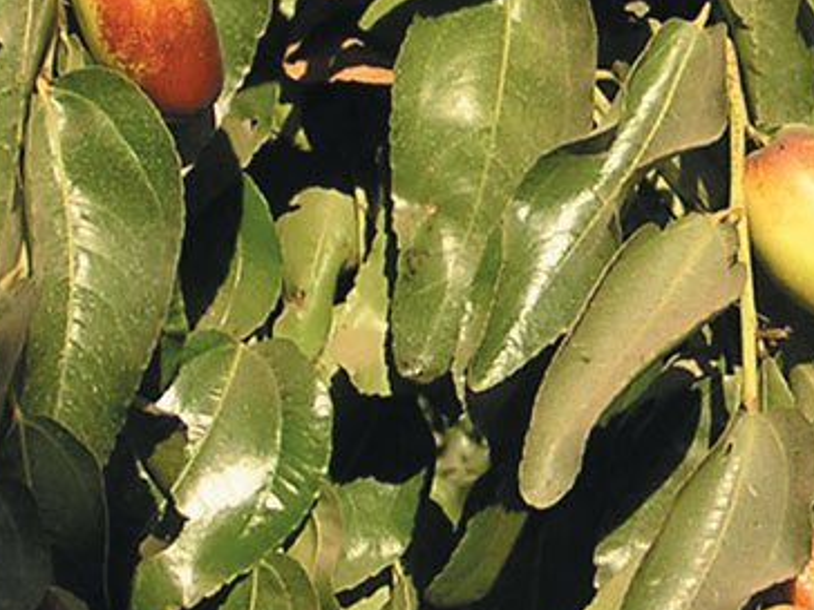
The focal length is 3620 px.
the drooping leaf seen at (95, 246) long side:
2 in
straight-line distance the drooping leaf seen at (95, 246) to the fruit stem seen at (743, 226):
4 in
